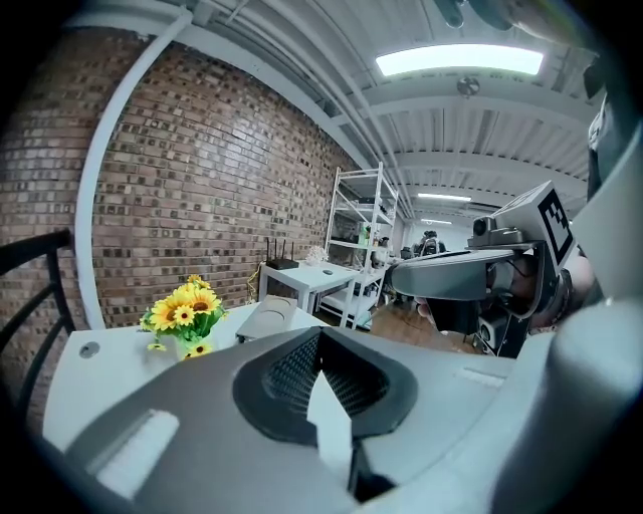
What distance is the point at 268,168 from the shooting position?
114.3 cm

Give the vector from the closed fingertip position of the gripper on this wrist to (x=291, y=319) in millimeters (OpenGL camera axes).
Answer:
(-92, -132, -302)

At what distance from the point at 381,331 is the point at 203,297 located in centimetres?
198.4

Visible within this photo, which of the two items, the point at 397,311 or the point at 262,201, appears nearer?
the point at 262,201

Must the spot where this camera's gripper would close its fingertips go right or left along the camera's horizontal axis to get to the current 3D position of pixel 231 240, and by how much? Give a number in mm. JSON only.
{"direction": "left", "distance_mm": 683}

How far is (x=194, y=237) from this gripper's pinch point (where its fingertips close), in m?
1.118

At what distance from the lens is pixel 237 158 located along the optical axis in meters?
0.924

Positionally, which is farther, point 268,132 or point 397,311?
point 397,311

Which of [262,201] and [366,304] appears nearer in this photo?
[262,201]

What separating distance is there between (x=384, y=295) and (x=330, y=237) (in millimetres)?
1787

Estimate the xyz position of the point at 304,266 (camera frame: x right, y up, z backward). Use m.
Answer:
(-0.152, -0.105, -1.396)

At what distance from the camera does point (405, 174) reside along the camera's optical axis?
326.3cm

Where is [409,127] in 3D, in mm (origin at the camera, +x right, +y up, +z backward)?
(1356, 1966, -1728)

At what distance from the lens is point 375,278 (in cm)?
205.5

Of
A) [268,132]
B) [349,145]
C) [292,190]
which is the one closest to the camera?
[268,132]

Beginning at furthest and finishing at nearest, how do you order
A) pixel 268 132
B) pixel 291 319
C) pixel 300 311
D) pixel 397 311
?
pixel 397 311 → pixel 268 132 → pixel 300 311 → pixel 291 319

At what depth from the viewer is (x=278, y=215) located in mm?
1336

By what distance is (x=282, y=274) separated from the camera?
1082 mm

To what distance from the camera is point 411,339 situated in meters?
1.614

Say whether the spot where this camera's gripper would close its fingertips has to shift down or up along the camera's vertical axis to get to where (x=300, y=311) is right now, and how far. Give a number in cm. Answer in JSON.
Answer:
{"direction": "down", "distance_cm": 17.6}

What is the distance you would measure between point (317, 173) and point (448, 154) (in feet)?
8.319

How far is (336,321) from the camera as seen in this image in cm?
187.2

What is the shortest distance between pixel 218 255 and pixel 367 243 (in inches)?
60.51

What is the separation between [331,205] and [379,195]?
25.33 inches

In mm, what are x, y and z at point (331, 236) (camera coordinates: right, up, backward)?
(132, 256, -2030)

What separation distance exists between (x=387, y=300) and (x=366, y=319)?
1.112 meters

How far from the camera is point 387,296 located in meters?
2.784
